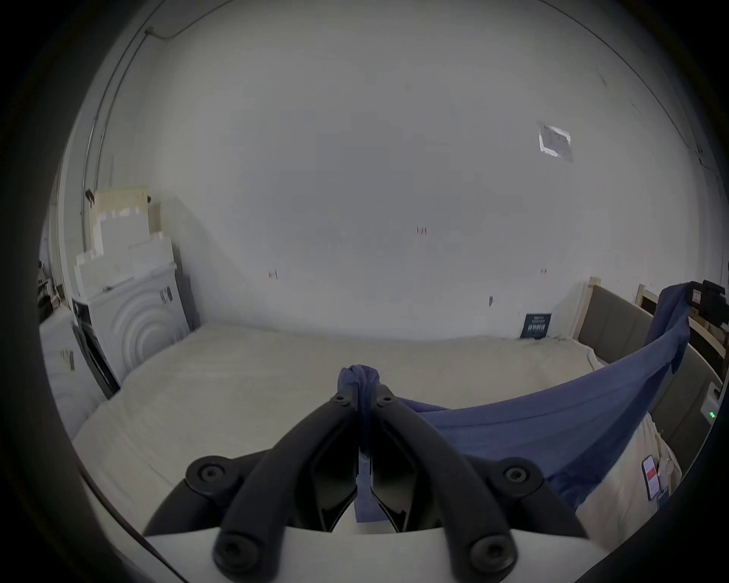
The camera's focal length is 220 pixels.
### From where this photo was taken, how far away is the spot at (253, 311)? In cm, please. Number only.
101.0

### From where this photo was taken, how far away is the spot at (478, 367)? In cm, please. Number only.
68.3

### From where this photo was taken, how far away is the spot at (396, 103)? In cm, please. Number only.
62.7

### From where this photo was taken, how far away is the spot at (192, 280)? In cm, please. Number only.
101.1

